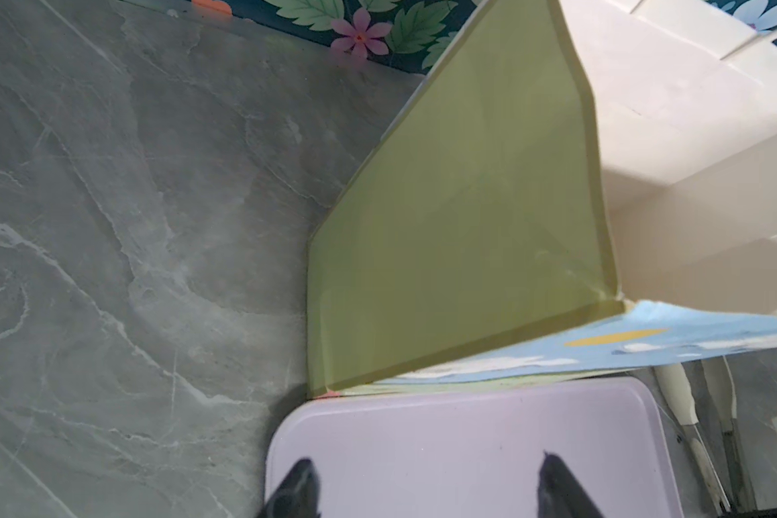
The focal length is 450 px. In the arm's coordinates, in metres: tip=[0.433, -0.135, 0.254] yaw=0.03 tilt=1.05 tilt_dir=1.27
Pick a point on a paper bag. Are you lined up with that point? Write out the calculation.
Paper bag: at (491, 244)
Going straight down, the gripper lands at: (238, 488)
Error right in the picture ≈ 0.029 m
Error up in the picture ≈ 0.063 m
Picture right, in the arm's axes = (cos(yaw), sin(yaw)) = (cos(0.03), sin(0.03)) = (1.000, 0.030)
Picture up, in the arm's axes = (-sin(yaw), cos(yaw)) = (-0.030, 1.000)
Move = error right × picture right + error up × picture up = 0.029 × (1.000, 0.030) + 0.063 × (-0.030, 1.000) = (0.027, 0.064) m
Target = tip + move = (0.433, -0.135) + (0.027, 0.064) = (0.460, -0.071) m
Length of the move = √(0.027² + 0.064²) = 0.069 m
Lined up (within 0.02 m)? 0.069 ≥ 0.02, so no
